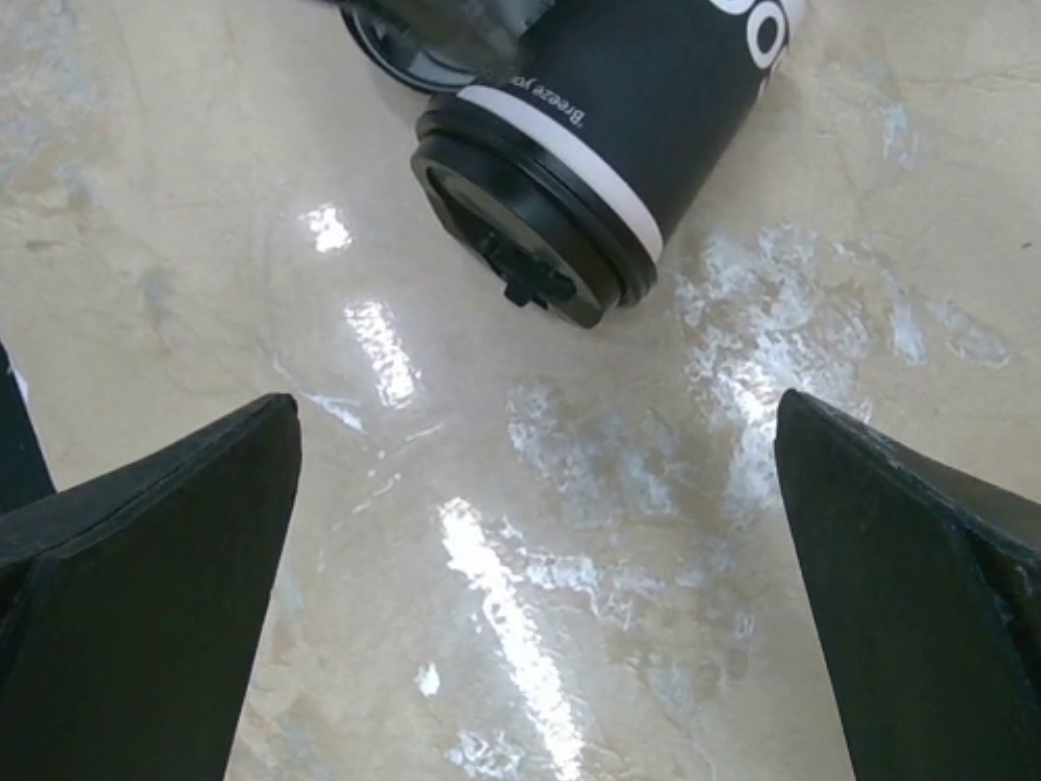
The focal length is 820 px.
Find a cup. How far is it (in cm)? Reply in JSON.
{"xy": [561, 169], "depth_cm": 21.9}
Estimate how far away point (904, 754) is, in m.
0.10
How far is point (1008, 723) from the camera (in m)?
0.07
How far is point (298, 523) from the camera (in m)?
0.30
